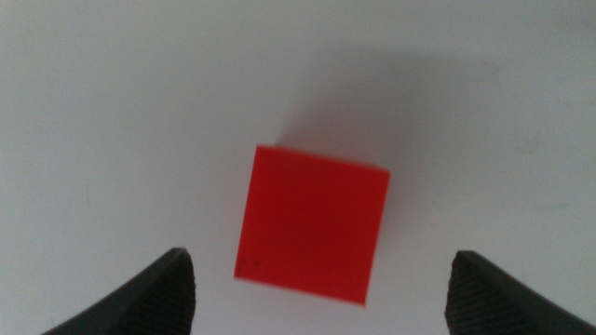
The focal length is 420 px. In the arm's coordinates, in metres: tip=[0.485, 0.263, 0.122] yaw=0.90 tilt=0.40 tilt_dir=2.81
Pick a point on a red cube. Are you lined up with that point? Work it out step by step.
Red cube: at (315, 201)
Spot straight below the gripper: (329, 257)
Offset right in the picture ~ -0.006 m
Offset up in the picture ~ 0.020 m
Picture right, in the arm's axes = (cos(yaw), sin(yaw)) = (cos(0.90), sin(0.90)) = (0.622, 0.783)
Picture up, in the arm's axes = (-sin(yaw), cos(yaw)) = (-0.783, 0.622)
Move = offset right * picture right + offset up * picture up = -0.006 * (0.622, 0.783) + 0.020 * (-0.783, 0.622) = (-0.019, 0.008) m
New position = tip + move = (0.485, 0.263) + (-0.019, 0.008) = (0.466, 0.271) m
Distance to move = sqrt((-0.019)**2 + 0.008**2) = 0.021 m
Lined up (within 0.02 m)? 0.021 >= 0.02, so no
